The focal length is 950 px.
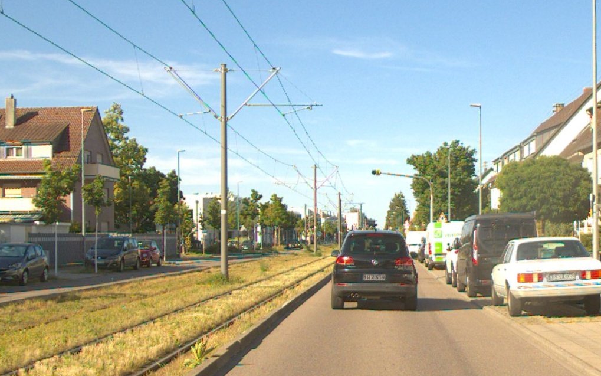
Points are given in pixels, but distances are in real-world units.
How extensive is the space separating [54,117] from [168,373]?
239ft

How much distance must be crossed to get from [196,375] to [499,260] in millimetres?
11912

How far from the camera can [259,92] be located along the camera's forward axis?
109 feet

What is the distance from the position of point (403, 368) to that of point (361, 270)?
8.52 m

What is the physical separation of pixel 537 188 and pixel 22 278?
802 inches

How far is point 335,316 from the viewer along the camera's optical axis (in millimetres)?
18459

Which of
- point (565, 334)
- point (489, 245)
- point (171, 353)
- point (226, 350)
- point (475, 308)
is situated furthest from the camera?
point (489, 245)

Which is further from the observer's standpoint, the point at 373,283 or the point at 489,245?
the point at 489,245

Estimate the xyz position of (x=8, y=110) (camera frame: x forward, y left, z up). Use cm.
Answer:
(7995, 2347, 591)

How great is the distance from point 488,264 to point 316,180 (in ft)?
179

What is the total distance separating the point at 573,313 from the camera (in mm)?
18012

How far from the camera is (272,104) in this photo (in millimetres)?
33047

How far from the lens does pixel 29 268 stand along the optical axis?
1437 inches

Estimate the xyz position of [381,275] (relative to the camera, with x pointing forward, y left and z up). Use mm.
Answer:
(19219, -1654, -1689)

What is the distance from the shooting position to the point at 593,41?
25.6 meters

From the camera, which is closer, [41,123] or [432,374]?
[432,374]

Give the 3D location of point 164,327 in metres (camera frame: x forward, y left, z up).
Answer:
(15.98, 2.25, -2.21)

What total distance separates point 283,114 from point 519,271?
55.5 ft

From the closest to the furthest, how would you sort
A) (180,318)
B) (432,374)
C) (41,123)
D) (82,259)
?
(432,374) < (180,318) < (82,259) < (41,123)

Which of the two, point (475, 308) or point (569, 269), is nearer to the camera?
point (569, 269)

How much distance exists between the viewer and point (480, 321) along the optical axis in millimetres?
17005

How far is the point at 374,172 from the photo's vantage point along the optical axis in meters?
63.1

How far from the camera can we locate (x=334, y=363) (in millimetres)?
11325
